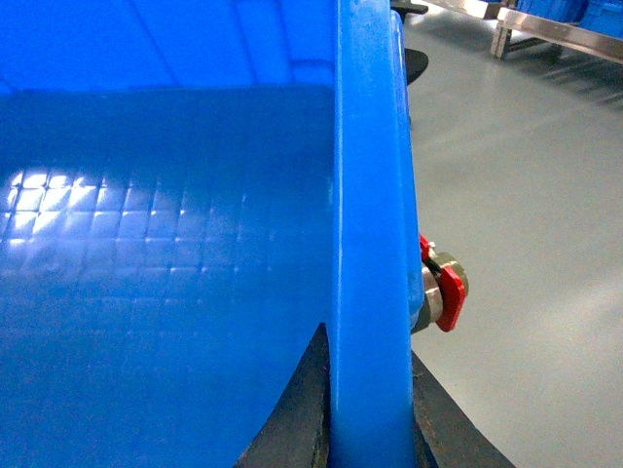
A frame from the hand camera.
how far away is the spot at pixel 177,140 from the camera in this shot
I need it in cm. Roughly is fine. 28 cm
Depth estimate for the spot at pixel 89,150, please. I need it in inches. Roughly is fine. 12 in
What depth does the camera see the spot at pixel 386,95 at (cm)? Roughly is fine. 9 cm
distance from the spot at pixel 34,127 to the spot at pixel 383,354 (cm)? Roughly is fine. 36 cm
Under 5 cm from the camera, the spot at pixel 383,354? Nope
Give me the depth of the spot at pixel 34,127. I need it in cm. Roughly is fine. 31 cm
